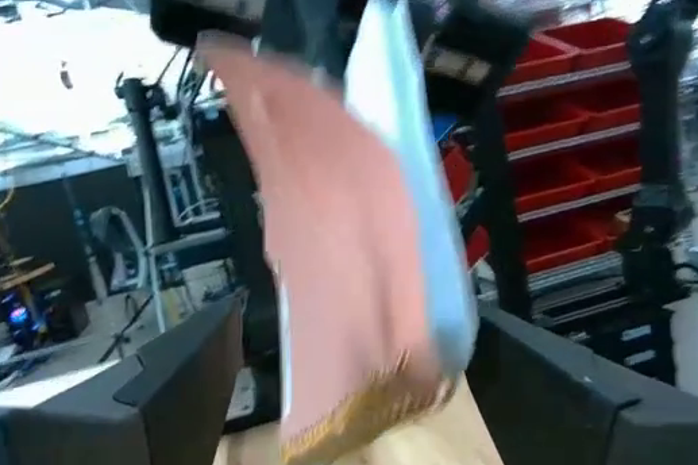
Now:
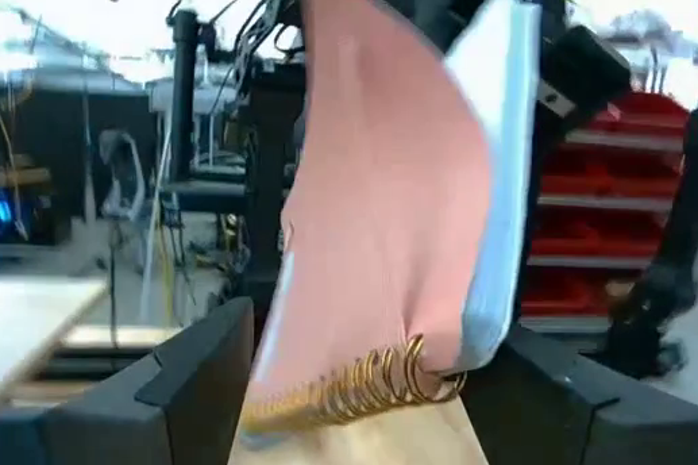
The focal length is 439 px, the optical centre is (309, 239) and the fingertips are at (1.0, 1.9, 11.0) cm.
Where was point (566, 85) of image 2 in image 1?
[477, 48]
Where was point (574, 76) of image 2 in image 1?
[478, 40]
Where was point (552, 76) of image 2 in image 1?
[461, 43]
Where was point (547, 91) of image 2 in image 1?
[458, 63]
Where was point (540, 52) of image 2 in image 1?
[420, 42]
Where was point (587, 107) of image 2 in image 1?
[504, 65]
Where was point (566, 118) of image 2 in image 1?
[483, 84]
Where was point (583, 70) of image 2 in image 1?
[483, 34]
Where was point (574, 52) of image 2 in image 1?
[466, 21]
